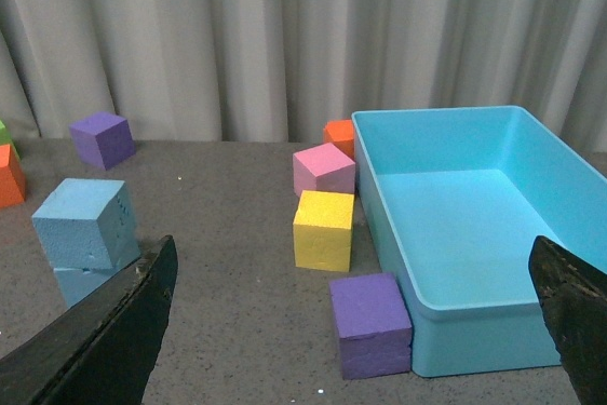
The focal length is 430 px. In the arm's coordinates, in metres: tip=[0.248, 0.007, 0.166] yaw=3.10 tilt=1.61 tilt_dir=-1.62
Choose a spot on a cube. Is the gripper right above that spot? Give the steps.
Cube: pixel (369, 312)
Going straight down, the gripper lands: below the image
Gap right in the image ≈ 0.035 m
Gap up in the image ≈ 0.169 m
Image right, in the arm's axes = (cos(yaw), sin(yaw)) = (cos(3.10), sin(3.10)) = (-0.999, 0.042)
Image up, in the arm's axes = (-sin(yaw), cos(yaw)) = (-0.042, -0.999)
Move = gap right × image right + gap up × image up = 0.035 × (-0.999, 0.042) + 0.169 × (-0.042, -0.999) = (-0.042, -0.167) m
New position = tip + move = (0.248, 0.007) + (-0.042, -0.167) = (0.206, -0.160) m
Length of the move = √((-0.042)² + (-0.167)²) = 0.172 m
Lined up (within 0.02 m)? 0.172 ≥ 0.02, so no
